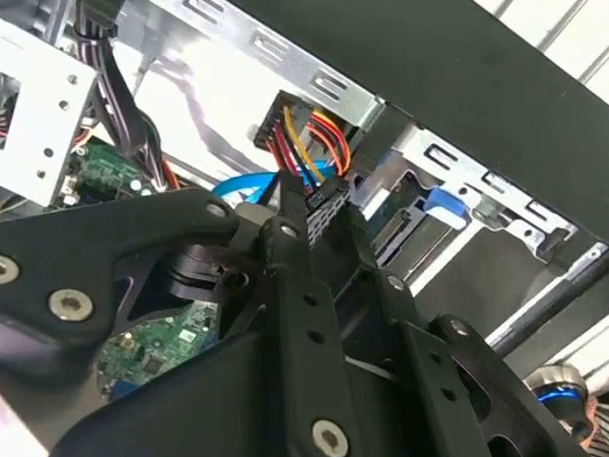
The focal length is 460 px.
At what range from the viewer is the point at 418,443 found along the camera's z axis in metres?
0.077

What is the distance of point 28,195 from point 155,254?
0.114 meters

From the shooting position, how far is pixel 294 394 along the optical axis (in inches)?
2.61

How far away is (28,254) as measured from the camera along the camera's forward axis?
70 millimetres

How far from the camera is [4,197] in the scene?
0.215 m

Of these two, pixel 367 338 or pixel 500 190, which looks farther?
pixel 500 190

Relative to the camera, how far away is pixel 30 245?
7.2 cm

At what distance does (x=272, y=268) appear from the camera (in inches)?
3.89

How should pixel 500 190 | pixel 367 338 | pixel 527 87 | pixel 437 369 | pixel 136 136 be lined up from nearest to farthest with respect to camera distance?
pixel 437 369 < pixel 367 338 < pixel 527 87 < pixel 500 190 < pixel 136 136

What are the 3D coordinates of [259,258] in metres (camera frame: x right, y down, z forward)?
(-0.011, 0.007, 0.108)

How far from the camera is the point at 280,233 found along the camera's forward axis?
112mm

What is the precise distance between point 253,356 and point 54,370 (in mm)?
31

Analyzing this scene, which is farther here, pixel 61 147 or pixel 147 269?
pixel 61 147

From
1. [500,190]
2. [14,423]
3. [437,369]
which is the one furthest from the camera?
[500,190]

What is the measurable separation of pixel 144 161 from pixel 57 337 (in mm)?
216

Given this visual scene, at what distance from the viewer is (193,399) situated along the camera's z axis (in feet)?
0.218

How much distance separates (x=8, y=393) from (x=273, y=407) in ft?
0.121

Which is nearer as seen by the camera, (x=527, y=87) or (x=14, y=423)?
(x=14, y=423)

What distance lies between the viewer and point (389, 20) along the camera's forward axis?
0.447 feet

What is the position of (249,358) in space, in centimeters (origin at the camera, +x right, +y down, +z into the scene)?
(-0.9, 2.2, 7.8)

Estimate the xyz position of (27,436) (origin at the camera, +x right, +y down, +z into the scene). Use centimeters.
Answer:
(-3.7, 2.8, 5.8)

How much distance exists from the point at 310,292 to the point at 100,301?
0.040m

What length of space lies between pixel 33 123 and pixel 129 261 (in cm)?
10.7
